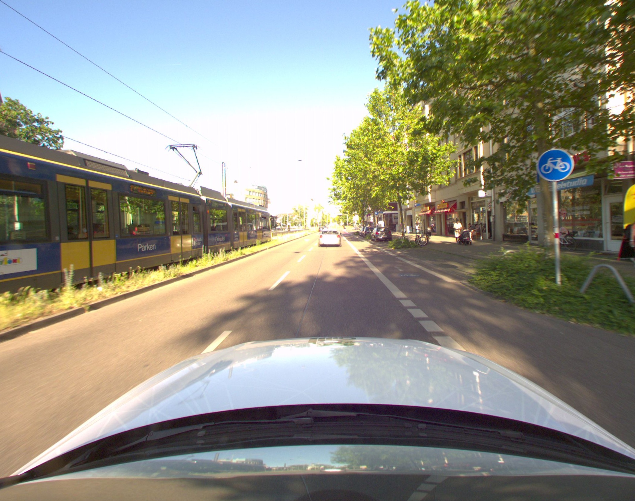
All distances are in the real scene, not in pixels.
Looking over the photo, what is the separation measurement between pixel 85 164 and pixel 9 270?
3.14 meters

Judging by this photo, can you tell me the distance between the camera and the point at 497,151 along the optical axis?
723 centimetres

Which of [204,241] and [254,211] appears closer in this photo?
[204,241]

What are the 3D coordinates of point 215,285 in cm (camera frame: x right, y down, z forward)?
(-284, 93, 838)

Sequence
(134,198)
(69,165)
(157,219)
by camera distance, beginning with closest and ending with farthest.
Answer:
(69,165) → (134,198) → (157,219)

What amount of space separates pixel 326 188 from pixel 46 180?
28.9m

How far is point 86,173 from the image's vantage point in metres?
7.20

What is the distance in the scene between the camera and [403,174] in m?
18.0

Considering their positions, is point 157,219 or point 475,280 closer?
point 475,280

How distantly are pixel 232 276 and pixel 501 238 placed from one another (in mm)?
17539

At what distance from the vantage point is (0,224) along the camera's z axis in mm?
7743

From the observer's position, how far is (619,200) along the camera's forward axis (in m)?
10.8

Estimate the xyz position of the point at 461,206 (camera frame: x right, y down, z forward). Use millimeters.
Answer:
(12723, -3860, 24815)

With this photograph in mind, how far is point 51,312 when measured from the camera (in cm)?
526

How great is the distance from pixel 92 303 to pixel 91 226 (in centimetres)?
264

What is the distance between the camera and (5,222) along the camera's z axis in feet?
25.8

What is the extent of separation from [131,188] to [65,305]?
14.0ft

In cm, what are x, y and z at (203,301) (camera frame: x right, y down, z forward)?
(-244, 107, 652)

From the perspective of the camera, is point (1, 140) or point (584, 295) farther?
point (1, 140)

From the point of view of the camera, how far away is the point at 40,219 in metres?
6.07

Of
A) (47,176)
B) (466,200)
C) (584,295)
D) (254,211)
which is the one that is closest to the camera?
(584,295)

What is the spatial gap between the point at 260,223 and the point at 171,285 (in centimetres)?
1566

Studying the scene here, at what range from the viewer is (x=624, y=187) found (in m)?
10.3
